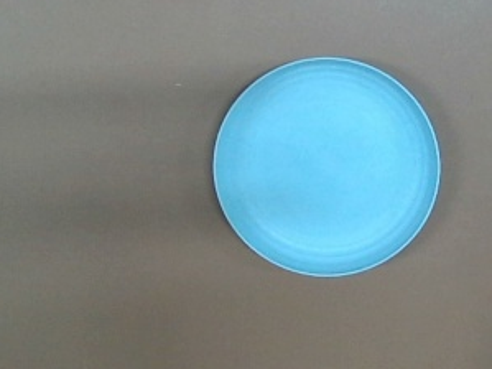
Prompt: Would the gripper, opening to 51 centimeters, be too small for the blue plate at (324,165)?
Response: No

Prompt: Which way sideways should the blue plate at (324,165) move so that it sits halfway across the photo horizontally?
Response: left

